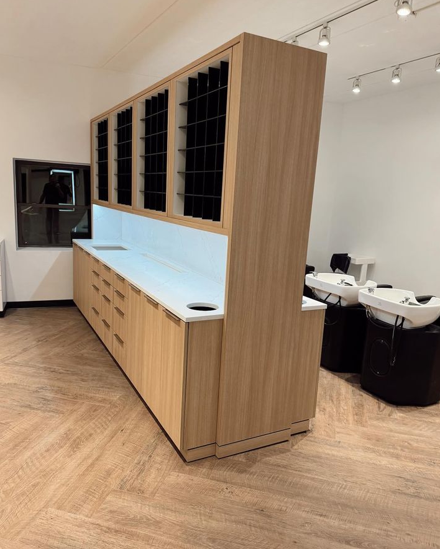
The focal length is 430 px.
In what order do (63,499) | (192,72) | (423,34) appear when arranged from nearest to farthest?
(63,499) → (192,72) → (423,34)

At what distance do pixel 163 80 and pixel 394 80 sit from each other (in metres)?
2.61

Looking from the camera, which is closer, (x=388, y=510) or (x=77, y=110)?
(x=388, y=510)

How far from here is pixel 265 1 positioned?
323 centimetres

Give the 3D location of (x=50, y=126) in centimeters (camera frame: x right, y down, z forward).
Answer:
(-217, -190, 553)

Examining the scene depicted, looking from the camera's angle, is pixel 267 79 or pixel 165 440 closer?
pixel 267 79

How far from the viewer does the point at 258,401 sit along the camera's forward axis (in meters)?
2.87

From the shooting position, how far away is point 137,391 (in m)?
3.55

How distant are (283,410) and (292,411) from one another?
0.11 metres

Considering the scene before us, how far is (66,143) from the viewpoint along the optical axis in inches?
222

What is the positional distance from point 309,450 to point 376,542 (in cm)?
83

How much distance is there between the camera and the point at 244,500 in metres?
2.47

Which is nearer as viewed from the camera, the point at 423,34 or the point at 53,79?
the point at 423,34

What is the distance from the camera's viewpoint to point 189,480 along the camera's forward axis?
2.61 m

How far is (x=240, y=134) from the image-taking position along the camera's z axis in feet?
7.92

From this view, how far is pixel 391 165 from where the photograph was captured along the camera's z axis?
5.76 meters

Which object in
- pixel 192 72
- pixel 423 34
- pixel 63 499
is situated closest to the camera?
pixel 63 499

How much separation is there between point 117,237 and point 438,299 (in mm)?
4285

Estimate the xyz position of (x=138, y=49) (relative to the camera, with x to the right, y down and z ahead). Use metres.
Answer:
(-0.86, -2.39, 4.60)

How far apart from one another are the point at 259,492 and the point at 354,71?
448 cm

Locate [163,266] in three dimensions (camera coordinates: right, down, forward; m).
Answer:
(-0.57, -0.08, 4.33)

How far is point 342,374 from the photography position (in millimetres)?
4349

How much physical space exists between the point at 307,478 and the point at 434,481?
82 cm
